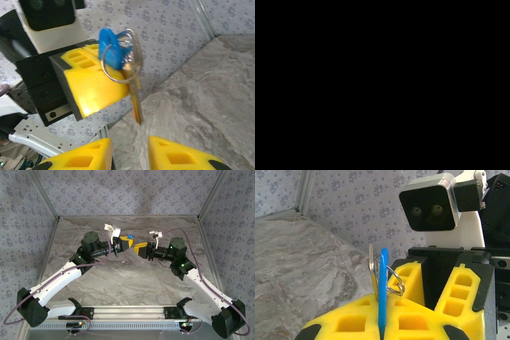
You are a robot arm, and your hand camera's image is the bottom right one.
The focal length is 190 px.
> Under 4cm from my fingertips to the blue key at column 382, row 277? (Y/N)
Y.
